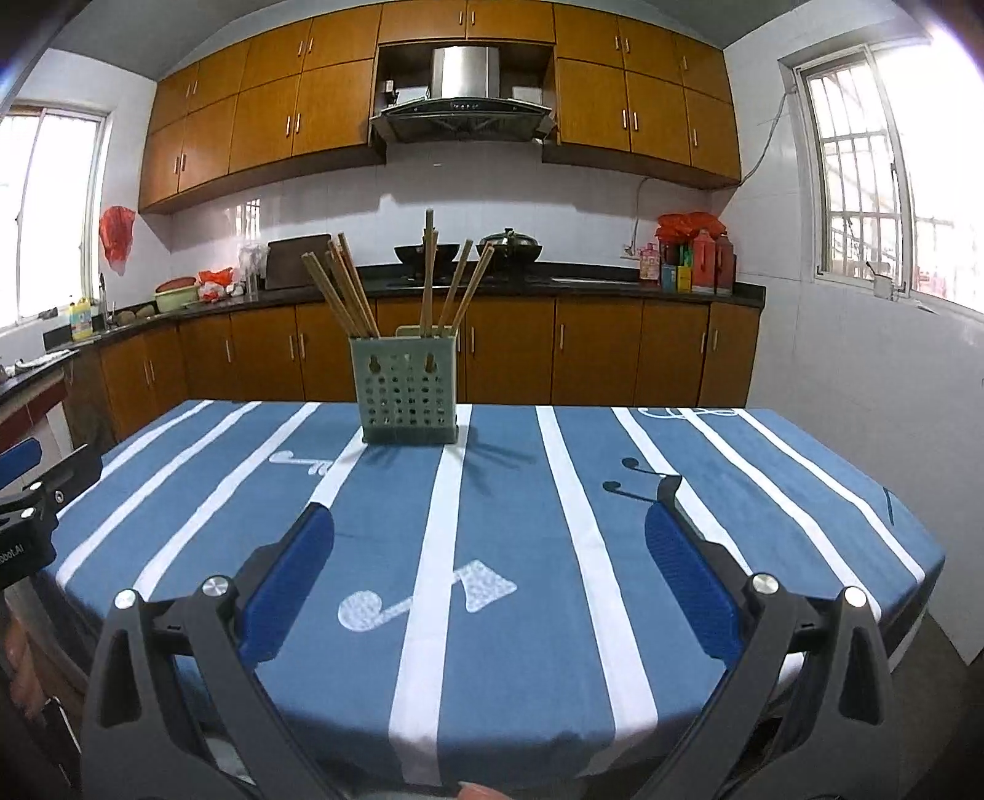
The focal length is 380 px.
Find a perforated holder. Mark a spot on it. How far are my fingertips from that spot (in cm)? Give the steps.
Where the fingertips would meet: pixel (493, 506), depth ~ 12.9 cm
Perforated holder: pixel (404, 373), depth ~ 46.3 cm
Ahead = object depth - fingertip depth = 46.3 - 12.9 = 33.4 cm
Right of the fingertips ~ -10.8 cm
Down from the fingertips ~ -7.1 cm
Distance = sqrt(ahead**2 + right**2 + down**2) = sqrt(33.4**2 + (-10.8)**2 + (-7.1)**2) = 35.8 cm
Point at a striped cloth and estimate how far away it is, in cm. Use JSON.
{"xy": [490, 623], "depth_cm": 23.7}
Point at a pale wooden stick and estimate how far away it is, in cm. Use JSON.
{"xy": [360, 293], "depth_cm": 40.7}
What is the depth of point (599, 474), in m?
0.431
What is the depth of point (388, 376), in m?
0.464
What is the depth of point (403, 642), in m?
0.216
